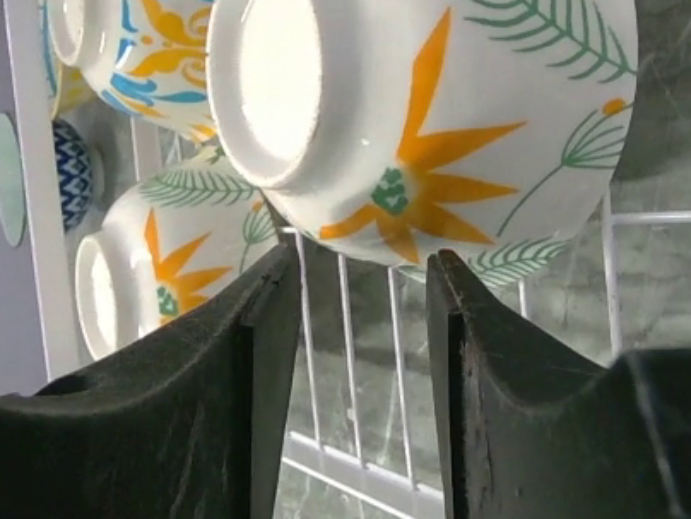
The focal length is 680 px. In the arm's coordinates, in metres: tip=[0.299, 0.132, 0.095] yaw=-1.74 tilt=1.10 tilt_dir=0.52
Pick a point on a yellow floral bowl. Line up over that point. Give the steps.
Yellow floral bowl: at (423, 38)
Where the gripper would land: (391, 251)
Gap right in the picture: about 0.017 m
Gap up in the picture: about 0.045 m
Picture right, in the arm's axes = (cos(yaw), sin(yaw)) = (cos(-1.74), sin(-1.74)) = (-0.168, -0.986)
Picture up, in the arm's axes = (-sin(yaw), cos(yaw)) = (0.986, -0.168)
Move = gap right * picture right + gap up * picture up = 0.017 * (-0.168, -0.986) + 0.045 * (0.986, -0.168) = (0.042, -0.024) m
Goal = tip + move = (0.299, 0.132) + (0.042, -0.024) = (0.341, 0.108) m
Length of the move = sqrt(0.042^2 + (-0.024)^2) = 0.048 m
Lined up to begin with (within 0.02 m)? 0.048 >= 0.02, so no
